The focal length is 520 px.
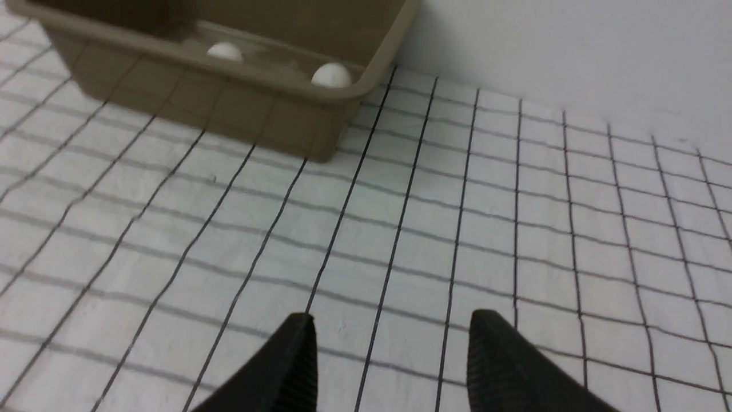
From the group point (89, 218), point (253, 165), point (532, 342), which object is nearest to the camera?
point (532, 342)

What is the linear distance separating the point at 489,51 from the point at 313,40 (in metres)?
0.191

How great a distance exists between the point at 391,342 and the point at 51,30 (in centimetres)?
35.8

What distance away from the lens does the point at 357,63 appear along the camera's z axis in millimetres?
573

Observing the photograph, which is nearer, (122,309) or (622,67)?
(122,309)

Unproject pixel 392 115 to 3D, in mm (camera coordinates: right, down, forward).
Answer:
(15, -101, 526)

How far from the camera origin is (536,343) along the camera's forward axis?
1.162 ft

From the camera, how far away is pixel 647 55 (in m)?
0.511

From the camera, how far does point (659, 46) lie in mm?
502

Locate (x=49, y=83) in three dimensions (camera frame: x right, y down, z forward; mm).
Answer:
(-303, -122, 482)

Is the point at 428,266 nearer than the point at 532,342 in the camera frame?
No

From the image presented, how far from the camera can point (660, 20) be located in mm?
487

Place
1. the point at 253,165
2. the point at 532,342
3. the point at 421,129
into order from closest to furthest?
the point at 532,342, the point at 253,165, the point at 421,129

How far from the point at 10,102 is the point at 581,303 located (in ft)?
1.670

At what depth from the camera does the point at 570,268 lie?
40.9cm

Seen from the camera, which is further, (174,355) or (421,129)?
(421,129)

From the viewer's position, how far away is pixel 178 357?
1.036 ft

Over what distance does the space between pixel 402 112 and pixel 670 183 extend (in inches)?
10.62

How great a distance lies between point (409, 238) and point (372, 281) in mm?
54

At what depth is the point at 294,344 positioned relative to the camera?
3.88 inches

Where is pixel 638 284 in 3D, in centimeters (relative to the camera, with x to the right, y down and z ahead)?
(20.4, 5.4, 40.6)

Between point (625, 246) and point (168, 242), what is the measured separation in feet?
1.188

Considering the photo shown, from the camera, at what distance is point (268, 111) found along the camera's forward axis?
416 millimetres
